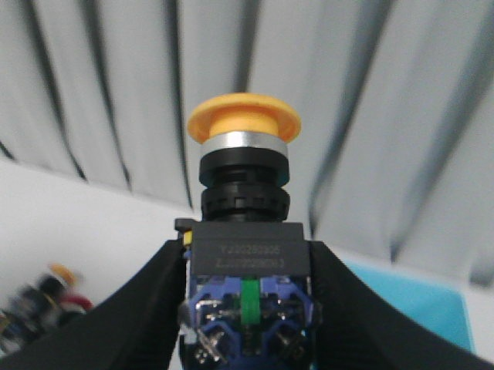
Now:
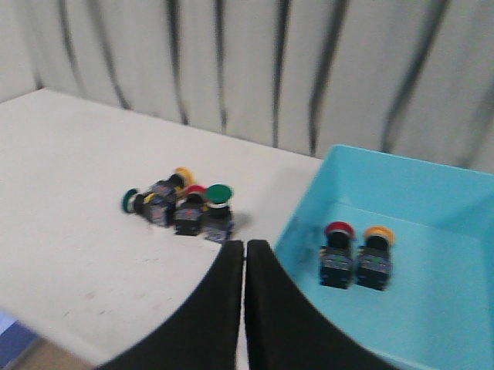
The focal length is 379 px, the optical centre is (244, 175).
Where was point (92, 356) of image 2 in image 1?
out of view
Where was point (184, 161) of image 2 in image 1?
[71, 241]
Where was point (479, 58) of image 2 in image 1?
[413, 145]
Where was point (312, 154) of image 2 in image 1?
hidden
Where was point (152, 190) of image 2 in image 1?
[11, 309]
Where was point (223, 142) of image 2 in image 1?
[126, 207]
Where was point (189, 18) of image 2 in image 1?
[68, 66]
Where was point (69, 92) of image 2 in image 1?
out of view
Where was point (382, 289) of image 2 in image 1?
out of view
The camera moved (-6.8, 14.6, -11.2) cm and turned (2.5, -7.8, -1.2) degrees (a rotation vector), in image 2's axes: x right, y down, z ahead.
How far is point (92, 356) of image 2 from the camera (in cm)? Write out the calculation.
Match in image 1: out of view, so can't triangulate
Depth: about 39.0 cm
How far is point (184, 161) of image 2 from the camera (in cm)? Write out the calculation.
Match in image 1: (71, 241)
Lens distortion: small
Without the rotation = (71, 241) rotated by (-2.5, 7.8, 1.2) degrees = (128, 251)
Disparity in y = 251 - 161 = 90 px
Pixels from centre = 251 - 175 = 76 px
Depth = (focal length * move down - pixels from centre * move ahead) / disparity = (379 * 14.6 - 76 * (-11.2)) / 90 = (5533.4 - (-851.2)) / 90 = 6384.6 / 90 = 70.9 cm
